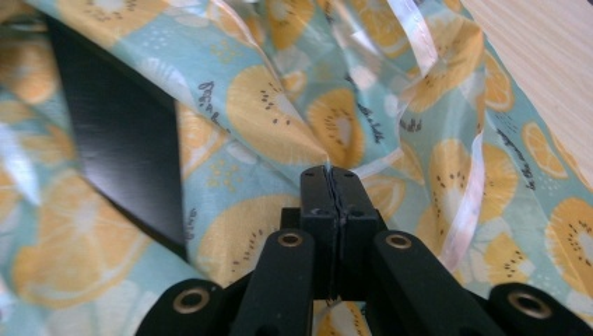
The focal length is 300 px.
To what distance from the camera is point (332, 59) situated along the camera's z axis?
192mm

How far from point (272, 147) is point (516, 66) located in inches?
7.87

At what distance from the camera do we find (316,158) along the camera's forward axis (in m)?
0.120

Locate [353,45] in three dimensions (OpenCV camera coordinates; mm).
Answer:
(37, -78, 192)

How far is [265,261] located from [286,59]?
159 mm

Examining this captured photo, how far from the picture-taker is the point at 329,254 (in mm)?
80

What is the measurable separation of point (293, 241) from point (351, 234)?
1.6 centimetres

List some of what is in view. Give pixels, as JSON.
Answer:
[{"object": "printed film", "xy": [269, 114]}]

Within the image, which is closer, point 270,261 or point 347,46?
point 270,261

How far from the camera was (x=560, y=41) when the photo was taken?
0.730 feet

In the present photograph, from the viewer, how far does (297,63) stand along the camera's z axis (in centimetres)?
19.4

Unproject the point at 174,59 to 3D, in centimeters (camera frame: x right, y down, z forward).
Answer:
(-5.2, -4.7, 13.0)

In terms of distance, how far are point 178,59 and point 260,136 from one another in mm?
50

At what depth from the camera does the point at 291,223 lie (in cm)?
8.5

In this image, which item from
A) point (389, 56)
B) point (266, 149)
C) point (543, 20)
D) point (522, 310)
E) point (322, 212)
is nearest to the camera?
point (522, 310)

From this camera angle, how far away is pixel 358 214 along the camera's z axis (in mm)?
79

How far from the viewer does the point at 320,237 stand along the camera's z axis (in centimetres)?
7.8
